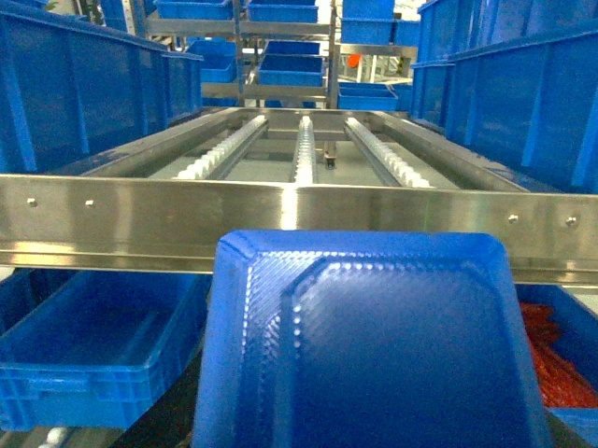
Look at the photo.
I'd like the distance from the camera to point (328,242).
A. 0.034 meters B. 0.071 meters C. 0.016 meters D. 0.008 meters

B

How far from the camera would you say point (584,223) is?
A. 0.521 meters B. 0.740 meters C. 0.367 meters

C

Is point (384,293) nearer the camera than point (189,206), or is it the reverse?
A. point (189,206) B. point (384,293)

B

